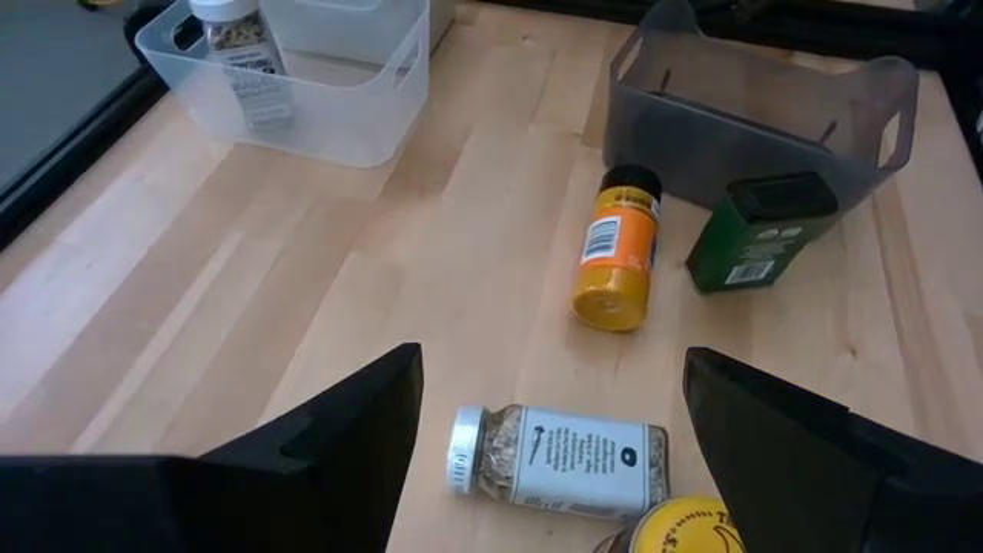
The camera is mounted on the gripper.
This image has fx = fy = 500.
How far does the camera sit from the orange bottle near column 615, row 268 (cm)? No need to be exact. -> 30 cm
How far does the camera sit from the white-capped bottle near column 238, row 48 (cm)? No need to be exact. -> 37 cm
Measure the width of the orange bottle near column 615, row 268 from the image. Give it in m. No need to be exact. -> 0.04 m
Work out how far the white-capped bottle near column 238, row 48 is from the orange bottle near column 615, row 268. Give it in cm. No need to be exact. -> 32 cm
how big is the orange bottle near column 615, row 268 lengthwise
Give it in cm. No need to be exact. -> 12 cm
